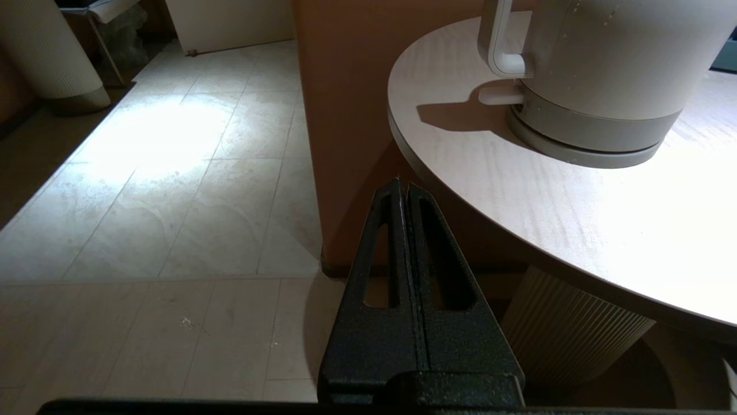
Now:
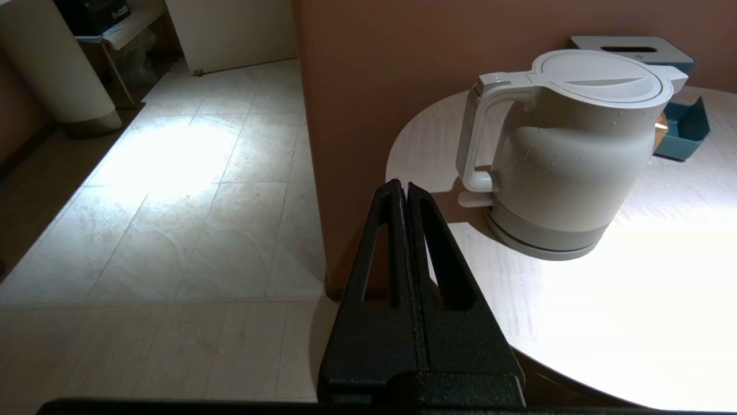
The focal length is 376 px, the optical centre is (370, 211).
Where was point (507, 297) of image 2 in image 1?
[548, 205]
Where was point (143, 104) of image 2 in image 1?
[133, 83]
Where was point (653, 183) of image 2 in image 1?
[714, 95]
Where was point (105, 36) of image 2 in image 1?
[91, 8]
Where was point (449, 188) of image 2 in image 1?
[465, 98]
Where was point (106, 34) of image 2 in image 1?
[93, 7]
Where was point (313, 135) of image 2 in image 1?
[305, 78]
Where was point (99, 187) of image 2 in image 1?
[83, 163]
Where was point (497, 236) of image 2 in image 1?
[529, 143]
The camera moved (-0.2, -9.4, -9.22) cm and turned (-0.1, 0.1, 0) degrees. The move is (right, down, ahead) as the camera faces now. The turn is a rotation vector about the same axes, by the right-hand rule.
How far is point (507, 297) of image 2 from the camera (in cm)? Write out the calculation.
In image 1: (548, 205)
Lens distortion: small
Corrected for the turn = (548, 205) rotated by (0.1, -0.1, 0) degrees = (547, 204)
Shift in y = 204 − 297 = -93 px
Pixels from centre = 204 − 211 = -7 px
Depth = (focal length × move down − pixels from centre × move ahead) / shift = (376 × (-9.4) − (-7) × (-9.22)) / (-93) = (-3534.4 − 64.54) / (-93) = -3598.94 / (-93) = 38.7 cm
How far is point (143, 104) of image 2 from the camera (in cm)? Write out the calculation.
In image 1: (133, 83)
Lens distortion: small
Corrected for the turn = (133, 83) rotated by (0.1, -0.1, 0) degrees = (132, 82)
Shift in y = 82 − 104 = -22 px
Pixels from centre = 82 − 211 = -129 px
Depth = (focal length × move down − pixels from centre × move ahead) / shift = (376 × (-9.4) − (-129) × (-9.22)) / (-22) = (-3534.4 − 1189.38) / (-22) = -4723.78 / (-22) = 214.7 cm
